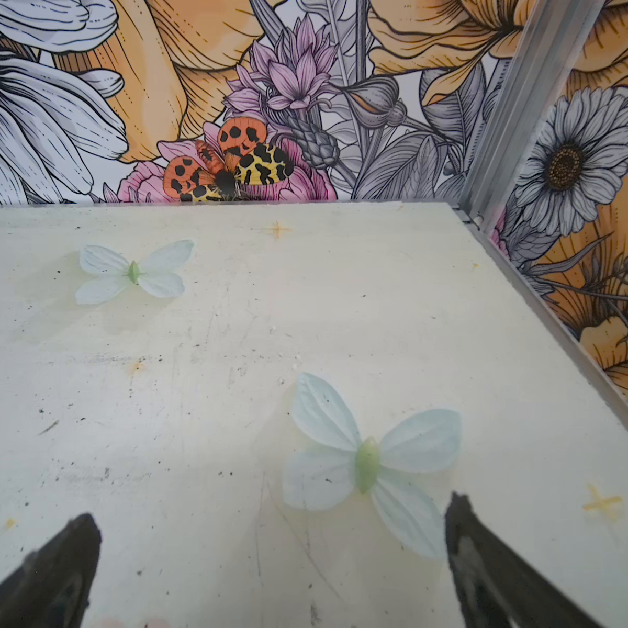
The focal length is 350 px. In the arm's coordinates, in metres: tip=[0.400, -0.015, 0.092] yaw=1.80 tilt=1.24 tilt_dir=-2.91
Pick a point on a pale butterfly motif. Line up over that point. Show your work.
Pale butterfly motif: pixel (350, 463)
Where the gripper would land: (269, 598)
Offset right in the picture ≈ 0.045 m
Offset up in the picture ≈ 0.058 m
Picture right, in the arm's axes = (cos(yaw), sin(yaw)) = (cos(1.80), sin(1.80)) = (-0.227, 0.974)
Picture up, in the arm's axes = (-sin(yaw), cos(yaw)) = (-0.974, -0.227)
Move = offset right × picture right + offset up × picture up = 0.045 × (-0.227, 0.974) + 0.058 × (-0.974, -0.227) = (-0.067, 0.031) m
New position = tip + move = (0.400, -0.015) + (-0.067, 0.031) = (0.333, 0.016) m
Length of the move = √((-0.067)² + 0.031²) = 0.074 m
Lined up already (within 0.02 m)? 0.074 ≥ 0.02, so no
